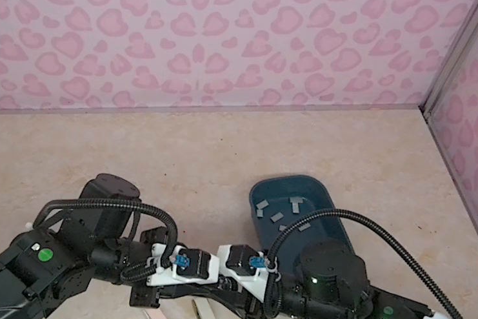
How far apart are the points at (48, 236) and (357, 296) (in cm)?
36.5
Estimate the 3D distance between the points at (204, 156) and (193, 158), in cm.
2.8
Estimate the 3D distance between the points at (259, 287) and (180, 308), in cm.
30.7
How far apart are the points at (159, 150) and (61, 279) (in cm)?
67.5
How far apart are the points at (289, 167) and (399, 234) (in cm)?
26.8
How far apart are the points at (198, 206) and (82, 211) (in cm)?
52.5
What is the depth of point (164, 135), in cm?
118.4
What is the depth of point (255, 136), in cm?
118.6
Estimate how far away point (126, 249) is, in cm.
59.6
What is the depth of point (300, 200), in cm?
105.0
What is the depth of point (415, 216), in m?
1.032
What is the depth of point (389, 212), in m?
1.042
